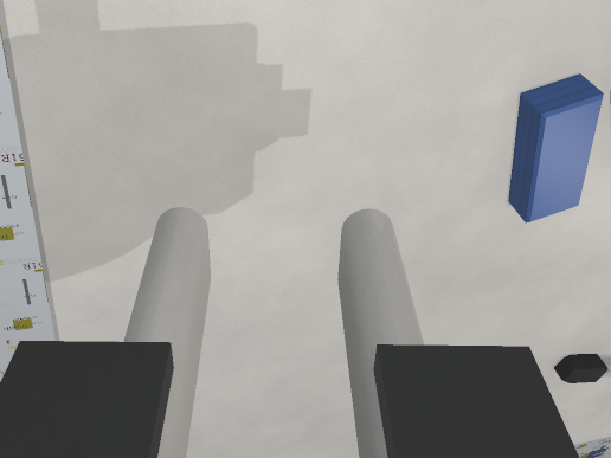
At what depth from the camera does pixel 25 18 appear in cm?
16.6

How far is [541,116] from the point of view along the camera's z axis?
231 mm

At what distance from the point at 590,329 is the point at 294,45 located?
0.952 feet

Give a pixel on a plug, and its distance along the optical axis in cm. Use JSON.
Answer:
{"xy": [586, 368], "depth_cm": 40.6}

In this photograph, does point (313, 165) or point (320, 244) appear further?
point (320, 244)

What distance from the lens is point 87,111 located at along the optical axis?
0.627 feet

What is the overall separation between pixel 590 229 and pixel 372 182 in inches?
5.26

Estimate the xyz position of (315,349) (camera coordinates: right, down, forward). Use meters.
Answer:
(0.005, 0.060, 0.323)

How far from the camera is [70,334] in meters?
0.260

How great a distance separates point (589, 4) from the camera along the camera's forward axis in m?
0.222

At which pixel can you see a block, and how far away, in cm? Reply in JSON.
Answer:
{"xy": [553, 146], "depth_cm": 24.3}

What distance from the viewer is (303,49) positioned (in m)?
0.200

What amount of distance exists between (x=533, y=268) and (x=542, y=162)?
9.7cm

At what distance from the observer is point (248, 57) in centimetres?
19.5

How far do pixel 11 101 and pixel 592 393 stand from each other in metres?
0.768

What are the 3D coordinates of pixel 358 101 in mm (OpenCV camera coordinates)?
(18, -44, 221)

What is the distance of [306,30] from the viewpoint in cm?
19.5
